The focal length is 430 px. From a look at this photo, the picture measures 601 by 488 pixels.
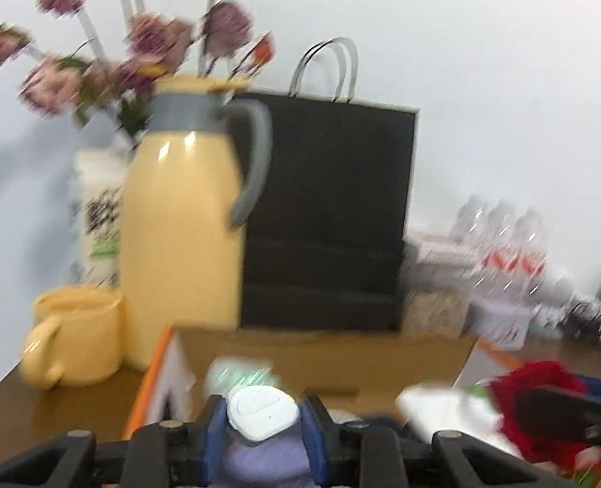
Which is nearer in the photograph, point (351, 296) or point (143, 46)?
point (143, 46)

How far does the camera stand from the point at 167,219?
0.40 metres

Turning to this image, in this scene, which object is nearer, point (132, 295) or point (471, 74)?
point (132, 295)

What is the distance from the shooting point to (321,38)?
635 mm

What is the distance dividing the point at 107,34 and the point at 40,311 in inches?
19.03

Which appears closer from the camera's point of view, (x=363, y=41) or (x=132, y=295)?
(x=132, y=295)

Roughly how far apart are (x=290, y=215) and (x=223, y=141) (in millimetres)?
169

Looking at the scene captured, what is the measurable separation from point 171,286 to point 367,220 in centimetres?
28.4

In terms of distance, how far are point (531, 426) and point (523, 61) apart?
2.460 ft

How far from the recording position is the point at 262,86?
63.9 centimetres

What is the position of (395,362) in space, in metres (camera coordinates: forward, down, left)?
(0.422, 0.121, -0.100)

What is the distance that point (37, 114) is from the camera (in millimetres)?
600

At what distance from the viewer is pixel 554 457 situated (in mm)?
145

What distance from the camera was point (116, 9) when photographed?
58.6cm

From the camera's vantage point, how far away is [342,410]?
0.39 m

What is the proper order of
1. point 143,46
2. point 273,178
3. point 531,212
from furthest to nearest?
1. point 531,212
2. point 273,178
3. point 143,46

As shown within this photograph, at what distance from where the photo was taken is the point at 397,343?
0.42m

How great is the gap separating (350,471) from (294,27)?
2.207ft

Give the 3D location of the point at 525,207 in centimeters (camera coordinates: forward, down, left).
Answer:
(72.2, -8.0, -42.3)

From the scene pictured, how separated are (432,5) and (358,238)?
45.0 centimetres

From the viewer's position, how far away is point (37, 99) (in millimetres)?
383

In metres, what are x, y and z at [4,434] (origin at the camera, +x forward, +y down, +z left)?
(0.267, 0.154, 0.249)

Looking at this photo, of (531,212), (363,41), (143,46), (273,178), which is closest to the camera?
(143,46)
